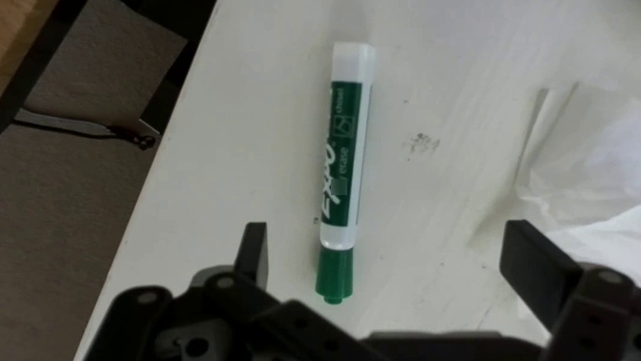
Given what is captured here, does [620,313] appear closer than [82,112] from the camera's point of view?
Yes

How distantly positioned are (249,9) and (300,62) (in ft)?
0.11

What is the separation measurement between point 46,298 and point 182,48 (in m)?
0.88

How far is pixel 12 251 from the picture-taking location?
1.30 m

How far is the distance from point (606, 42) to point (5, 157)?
146.7cm

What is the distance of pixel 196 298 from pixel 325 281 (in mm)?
100

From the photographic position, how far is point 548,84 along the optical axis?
20.7 centimetres

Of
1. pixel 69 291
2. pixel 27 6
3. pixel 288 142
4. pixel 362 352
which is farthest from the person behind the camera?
pixel 69 291

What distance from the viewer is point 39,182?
1.26 metres

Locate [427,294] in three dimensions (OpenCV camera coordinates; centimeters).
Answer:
(5.4, 5.8, 22.6)

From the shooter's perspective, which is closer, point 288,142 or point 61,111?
point 288,142

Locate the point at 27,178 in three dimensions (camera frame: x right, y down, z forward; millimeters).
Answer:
(-856, -5, 1254)

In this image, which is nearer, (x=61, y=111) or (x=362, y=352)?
(x=362, y=352)

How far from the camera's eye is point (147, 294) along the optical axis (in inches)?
4.18

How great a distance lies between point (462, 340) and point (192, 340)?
6.6 cm

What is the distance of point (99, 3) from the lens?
113.3cm

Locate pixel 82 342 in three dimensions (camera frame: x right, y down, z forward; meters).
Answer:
(-0.127, 0.086, 0.230)

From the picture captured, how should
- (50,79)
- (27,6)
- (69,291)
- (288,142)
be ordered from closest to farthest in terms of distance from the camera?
(288,142), (27,6), (50,79), (69,291)

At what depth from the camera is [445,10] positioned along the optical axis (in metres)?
0.20

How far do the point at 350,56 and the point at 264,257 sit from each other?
0.10 meters

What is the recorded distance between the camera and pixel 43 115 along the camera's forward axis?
1.20m

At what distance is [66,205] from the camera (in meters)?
1.27

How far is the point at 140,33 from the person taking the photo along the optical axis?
3.765 ft
